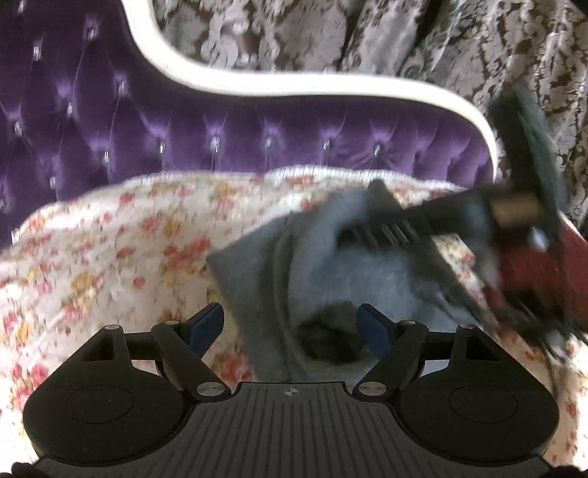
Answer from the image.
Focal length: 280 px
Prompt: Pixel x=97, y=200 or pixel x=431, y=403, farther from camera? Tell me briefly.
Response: Pixel x=97, y=200 is more distant.

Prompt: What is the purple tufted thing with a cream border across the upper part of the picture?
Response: It is the padded headboard of a bed.

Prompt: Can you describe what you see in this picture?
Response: I see my black gripper fingers in front of a crumpled grey cloth on a bed with a floral sheet and a purple tufted headboard, with patterned curtains behind it and a blurry black device at the right.

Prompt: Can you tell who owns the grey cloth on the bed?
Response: No, I can't tell who owns the grey cloth from this picture.

